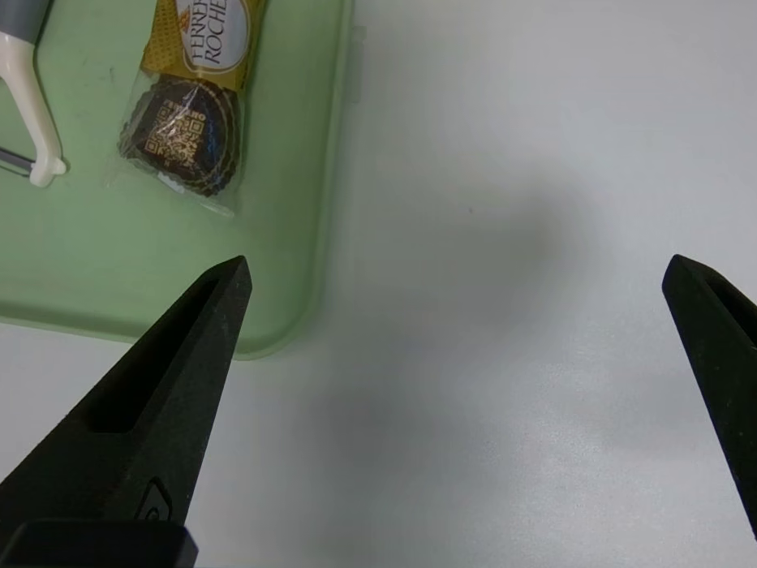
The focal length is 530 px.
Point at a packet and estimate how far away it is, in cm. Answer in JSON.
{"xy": [180, 140], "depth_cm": 19.4}
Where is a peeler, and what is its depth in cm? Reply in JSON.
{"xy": [3, 55], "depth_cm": 22.4}
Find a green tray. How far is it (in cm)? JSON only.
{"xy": [71, 256], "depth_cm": 23.8}
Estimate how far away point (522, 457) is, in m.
0.217
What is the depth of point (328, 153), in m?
0.218
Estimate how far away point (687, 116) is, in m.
0.202
